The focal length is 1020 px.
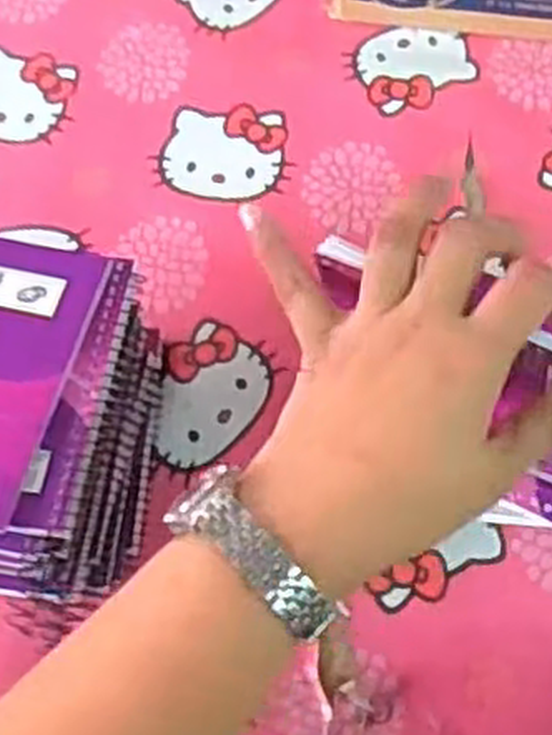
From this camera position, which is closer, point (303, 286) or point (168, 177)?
point (303, 286)

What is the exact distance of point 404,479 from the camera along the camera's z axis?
1.112 feet

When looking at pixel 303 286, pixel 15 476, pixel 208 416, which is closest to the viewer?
pixel 303 286

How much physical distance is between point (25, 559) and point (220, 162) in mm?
313

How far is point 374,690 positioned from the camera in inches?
20.53

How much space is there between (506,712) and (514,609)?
0.169 feet

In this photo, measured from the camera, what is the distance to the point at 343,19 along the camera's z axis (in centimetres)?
69.8

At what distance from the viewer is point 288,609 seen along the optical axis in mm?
326

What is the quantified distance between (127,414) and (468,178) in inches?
10.41

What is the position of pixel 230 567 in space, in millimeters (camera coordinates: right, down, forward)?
(-14, 63, 330)

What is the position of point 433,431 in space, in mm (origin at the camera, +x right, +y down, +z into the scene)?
(53, 21, 341)

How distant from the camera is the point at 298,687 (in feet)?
1.726

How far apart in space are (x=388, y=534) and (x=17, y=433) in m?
0.192

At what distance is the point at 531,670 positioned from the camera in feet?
1.699

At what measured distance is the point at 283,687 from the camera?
52.7cm

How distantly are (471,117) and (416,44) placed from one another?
2.89 inches

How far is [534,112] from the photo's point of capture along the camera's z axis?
25.63 inches

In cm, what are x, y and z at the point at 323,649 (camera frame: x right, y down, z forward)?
(2.5, 14.5, 53.4)

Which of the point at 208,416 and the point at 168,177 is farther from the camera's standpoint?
the point at 168,177

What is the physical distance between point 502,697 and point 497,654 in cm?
2.1

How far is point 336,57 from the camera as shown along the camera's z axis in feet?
2.267

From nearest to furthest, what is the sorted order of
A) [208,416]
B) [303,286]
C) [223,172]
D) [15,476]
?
[303,286]
[15,476]
[208,416]
[223,172]
